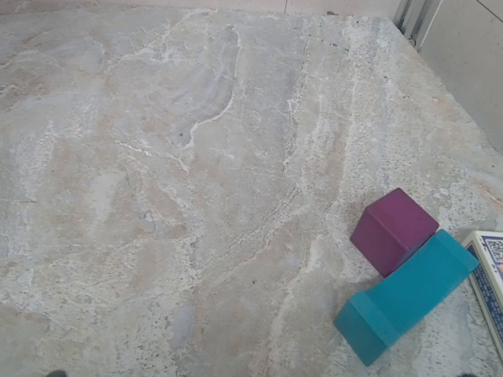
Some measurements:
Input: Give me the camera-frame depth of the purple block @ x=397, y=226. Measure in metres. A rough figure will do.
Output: Close to 0.21 m.
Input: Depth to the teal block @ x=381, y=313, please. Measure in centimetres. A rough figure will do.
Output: 18 cm from the camera.
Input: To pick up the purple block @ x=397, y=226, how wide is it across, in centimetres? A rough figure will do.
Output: That'd be about 4 cm.
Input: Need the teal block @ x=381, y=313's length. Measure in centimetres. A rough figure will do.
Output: About 8 cm, I think.
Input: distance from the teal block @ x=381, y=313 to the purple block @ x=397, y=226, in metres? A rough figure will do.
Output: Approximately 0.05 m.
